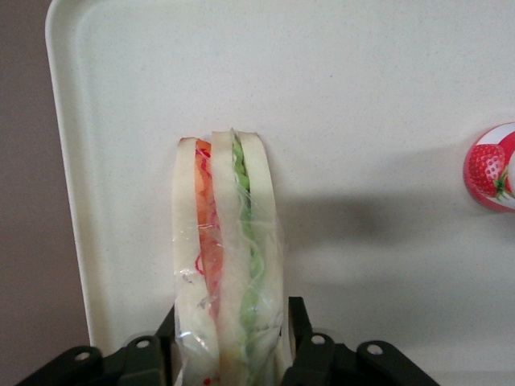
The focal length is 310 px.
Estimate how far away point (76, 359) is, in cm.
10.1
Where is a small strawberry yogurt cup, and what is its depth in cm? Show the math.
Position in the image: (491, 166)
Edge pixels: (488, 130), (488, 207)
Size in the image = 207 - 130 = 77 px
Real size ≈ 4.2 cm
Distance from the camera = focal length × real size / size in the image = 310 × 4.2 / 77 = 16.9 cm
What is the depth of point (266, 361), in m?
0.118
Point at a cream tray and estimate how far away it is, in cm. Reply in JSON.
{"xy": [362, 96], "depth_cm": 17.6}
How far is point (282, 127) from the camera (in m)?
0.181
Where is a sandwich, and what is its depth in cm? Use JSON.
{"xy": [229, 257], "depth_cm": 12.4}
